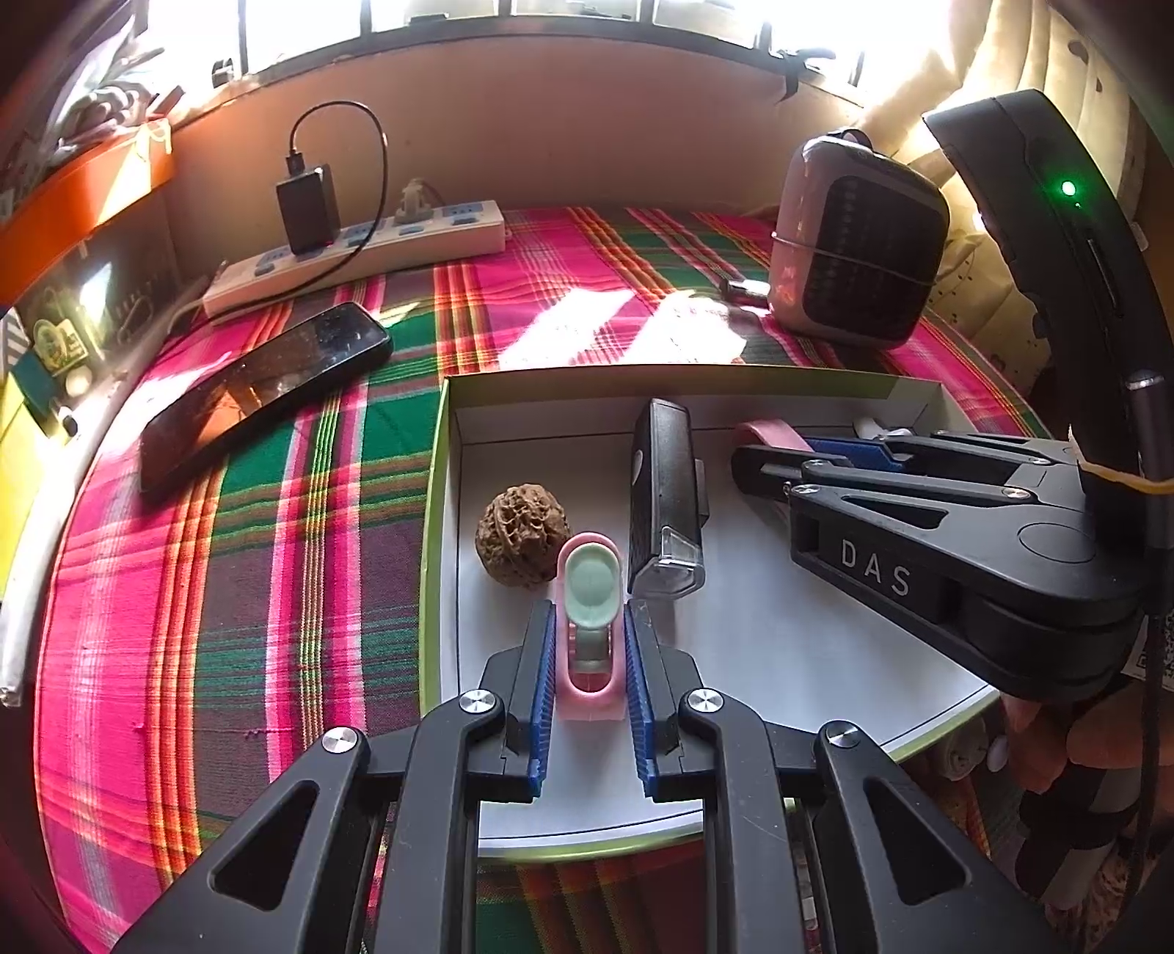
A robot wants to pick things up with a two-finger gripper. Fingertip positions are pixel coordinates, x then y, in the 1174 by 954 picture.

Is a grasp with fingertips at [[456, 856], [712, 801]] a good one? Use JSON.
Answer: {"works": true}

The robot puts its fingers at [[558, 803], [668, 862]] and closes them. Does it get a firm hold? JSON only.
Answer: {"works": false, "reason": "slips"}

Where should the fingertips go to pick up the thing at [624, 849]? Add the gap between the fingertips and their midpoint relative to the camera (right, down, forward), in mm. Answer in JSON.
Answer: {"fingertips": [[580, 789], [594, 886]], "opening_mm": 27, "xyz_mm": [0, 84, 89]}

